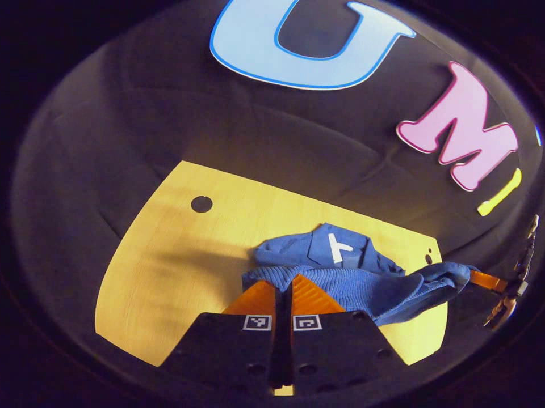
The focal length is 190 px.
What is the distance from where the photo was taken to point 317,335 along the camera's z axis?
0.189ft

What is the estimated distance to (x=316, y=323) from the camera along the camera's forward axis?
0.220ft

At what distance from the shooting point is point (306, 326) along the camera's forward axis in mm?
66

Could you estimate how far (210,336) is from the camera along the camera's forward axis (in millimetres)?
57

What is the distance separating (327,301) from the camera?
93mm

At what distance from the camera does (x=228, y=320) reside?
7.2cm

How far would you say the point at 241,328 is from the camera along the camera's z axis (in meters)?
0.07
